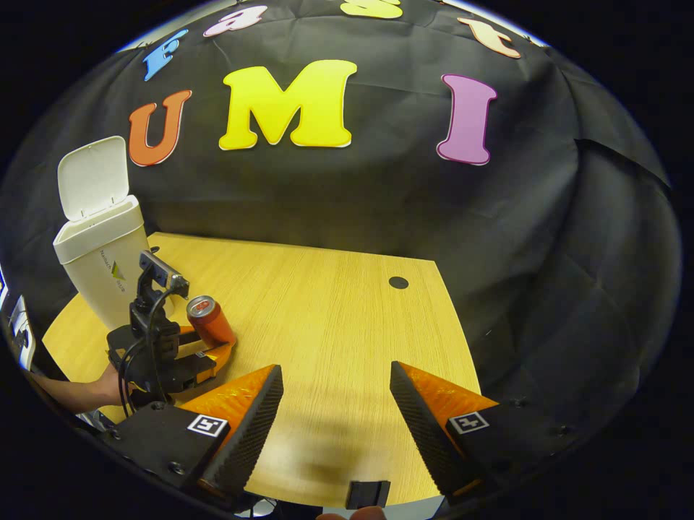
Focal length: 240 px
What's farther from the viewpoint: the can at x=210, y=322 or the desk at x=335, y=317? The desk, I'd say.
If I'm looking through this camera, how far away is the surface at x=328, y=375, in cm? 34.2 centimeters or so.
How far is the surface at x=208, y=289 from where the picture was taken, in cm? Around 49.5 centimeters.
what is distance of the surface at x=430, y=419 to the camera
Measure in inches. 2.9 inches from the camera.
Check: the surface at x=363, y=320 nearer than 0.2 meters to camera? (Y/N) N
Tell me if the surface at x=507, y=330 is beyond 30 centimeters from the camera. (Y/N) Y
